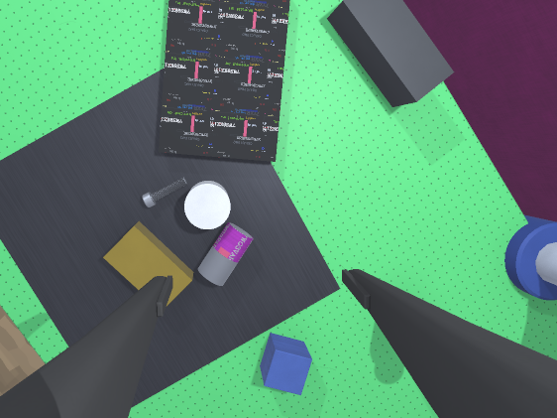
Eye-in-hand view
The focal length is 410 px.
1. You're trying to reach the block near (389, 42). Move left or right?
right
2. Compared with the jaws, is the bolt on the left or the right?
left
3. Check which is nearer my gripper tips — the battery or the cube near (285, 363).
battery
